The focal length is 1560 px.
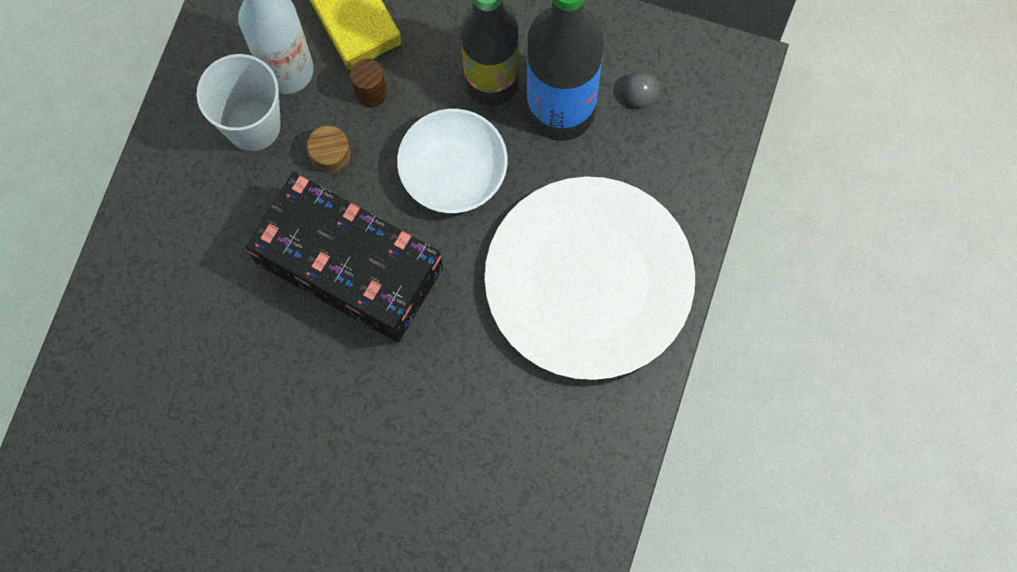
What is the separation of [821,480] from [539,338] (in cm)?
80.4

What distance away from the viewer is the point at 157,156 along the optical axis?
1.714 m

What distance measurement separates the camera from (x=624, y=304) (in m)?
1.661

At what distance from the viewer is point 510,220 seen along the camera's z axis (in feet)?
5.477

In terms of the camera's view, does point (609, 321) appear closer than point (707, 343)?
Yes

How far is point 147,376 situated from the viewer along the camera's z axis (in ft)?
5.415

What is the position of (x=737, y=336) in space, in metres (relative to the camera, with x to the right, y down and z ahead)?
(0.345, 0.076, 2.343)

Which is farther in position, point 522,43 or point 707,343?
point 707,343

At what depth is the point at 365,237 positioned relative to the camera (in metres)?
1.617

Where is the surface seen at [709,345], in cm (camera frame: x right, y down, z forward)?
(30.3, 9.0, 234.0)

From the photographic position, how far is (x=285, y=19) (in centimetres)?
158.8

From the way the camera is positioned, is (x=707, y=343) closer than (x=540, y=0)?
No

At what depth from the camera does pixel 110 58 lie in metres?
2.469

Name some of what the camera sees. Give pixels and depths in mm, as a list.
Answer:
- cup (241,100): 1718 mm
- cylinder (369,83): 1675 mm

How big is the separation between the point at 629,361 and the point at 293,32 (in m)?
0.489

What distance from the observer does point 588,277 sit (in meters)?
1.670

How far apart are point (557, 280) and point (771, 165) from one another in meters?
0.843

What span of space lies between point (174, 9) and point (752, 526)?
47.69 inches
